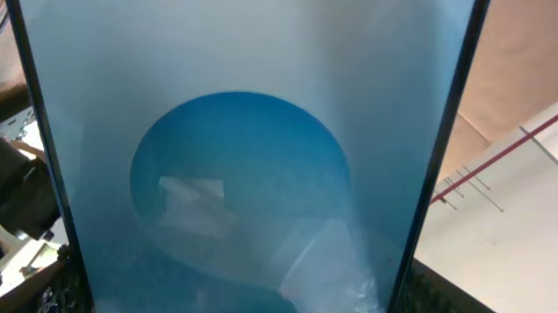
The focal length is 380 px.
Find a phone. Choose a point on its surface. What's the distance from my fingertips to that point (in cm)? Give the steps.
Where the fingertips would meet: pixel (237, 276), depth ≈ 9.5 cm
Phone: pixel (247, 59), depth ≈ 6.5 cm
Forward = object depth − fingertip depth = 6.5 − 9.5 = -3.0 cm
Right of the fingertips ≈ 0.2 cm
Down from the fingertips ≈ -4.8 cm
Total distance = √(forward² + right² + down²) = √((-3.0)² + 0.2² + (-4.8)²) = 5.7 cm
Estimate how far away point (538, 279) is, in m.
2.05
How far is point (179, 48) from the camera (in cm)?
6.4
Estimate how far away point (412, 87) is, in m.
0.07
